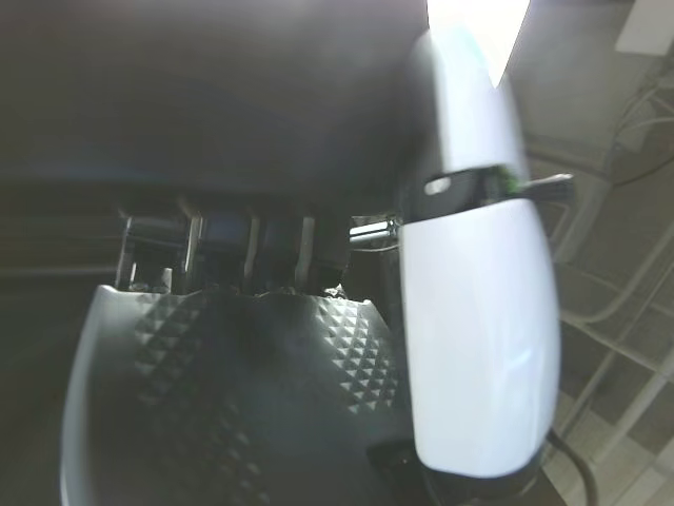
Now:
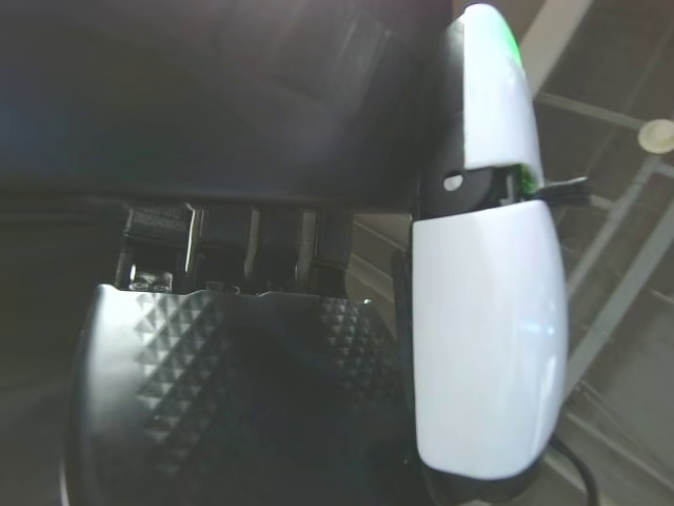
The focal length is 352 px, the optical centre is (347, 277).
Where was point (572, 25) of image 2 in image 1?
out of view
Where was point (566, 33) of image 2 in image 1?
out of view
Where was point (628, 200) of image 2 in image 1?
out of view
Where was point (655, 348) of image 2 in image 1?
out of view
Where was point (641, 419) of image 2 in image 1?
out of view
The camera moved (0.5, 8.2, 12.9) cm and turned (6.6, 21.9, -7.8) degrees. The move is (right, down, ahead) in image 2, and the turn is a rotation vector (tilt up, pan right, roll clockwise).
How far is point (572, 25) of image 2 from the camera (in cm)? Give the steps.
Match in image 1: out of view, so can't triangulate
Depth ≈ 170.1 cm
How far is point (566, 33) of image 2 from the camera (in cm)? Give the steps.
Match in image 1: out of view, so can't triangulate
Depth ≈ 170.2 cm
